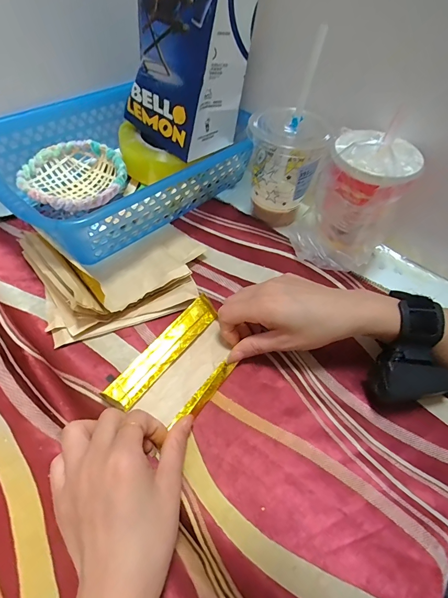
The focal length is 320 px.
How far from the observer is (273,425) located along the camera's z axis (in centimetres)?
27.6

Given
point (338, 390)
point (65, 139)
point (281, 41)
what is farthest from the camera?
point (65, 139)

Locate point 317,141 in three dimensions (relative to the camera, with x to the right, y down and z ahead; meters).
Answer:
(0.105, -0.176, 0.362)

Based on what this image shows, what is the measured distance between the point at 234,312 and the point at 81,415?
166 mm

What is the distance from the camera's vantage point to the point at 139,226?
371 mm

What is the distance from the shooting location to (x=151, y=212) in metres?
0.368

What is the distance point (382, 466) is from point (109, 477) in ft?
0.689

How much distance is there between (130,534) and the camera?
0.624 feet

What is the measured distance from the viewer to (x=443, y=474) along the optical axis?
261 mm

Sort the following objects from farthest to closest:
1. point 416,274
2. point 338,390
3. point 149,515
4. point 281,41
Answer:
point 416,274, point 281,41, point 338,390, point 149,515

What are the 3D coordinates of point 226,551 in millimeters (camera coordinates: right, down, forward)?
(2, 174, 224)

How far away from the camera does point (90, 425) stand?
0.244 m

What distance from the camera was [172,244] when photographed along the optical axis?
15.43 inches

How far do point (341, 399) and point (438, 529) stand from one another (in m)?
0.109

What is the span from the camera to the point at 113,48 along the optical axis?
1.702 ft

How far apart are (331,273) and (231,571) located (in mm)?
296

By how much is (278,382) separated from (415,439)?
0.405 feet

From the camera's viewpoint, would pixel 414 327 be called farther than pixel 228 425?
No

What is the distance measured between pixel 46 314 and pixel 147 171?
239mm

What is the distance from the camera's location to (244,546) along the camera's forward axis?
22.3 cm

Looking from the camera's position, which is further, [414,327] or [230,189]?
[230,189]

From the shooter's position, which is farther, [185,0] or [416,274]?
[416,274]

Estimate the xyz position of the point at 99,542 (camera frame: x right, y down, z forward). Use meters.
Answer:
(-0.074, 0.144, 0.192)
